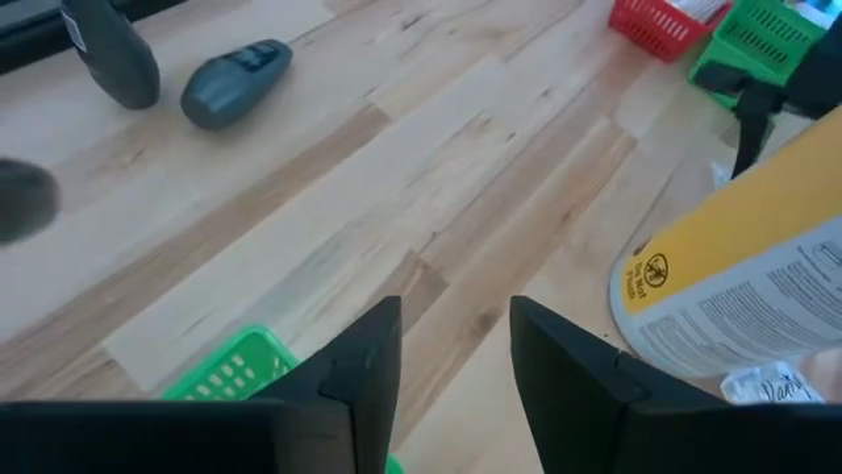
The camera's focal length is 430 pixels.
<question>How far forward must the end effector still travel before its fingertips come level with the green tray @ <253, 360>? Round it. Use a full sentence.</question>
<answer>Depth-wise, along the approach, the green tray @ <253, 360> lies in front of the fingers by 4 inches.</answer>
<question>which way to nudge the arm for the green tray @ <253, 360>, left or right
Use a full sentence.</question>
<answer>To center on the green tray @ <253, 360>, the arm must translate left.</answer>
<question>in gripper frame, up/down to the green tray @ <253, 360>? Round it. Use a full sentence.</question>
<answer>In the wrist camera image, the vertical offset of the green tray @ <253, 360> from the gripper's pointing line is 3 inches down.</answer>
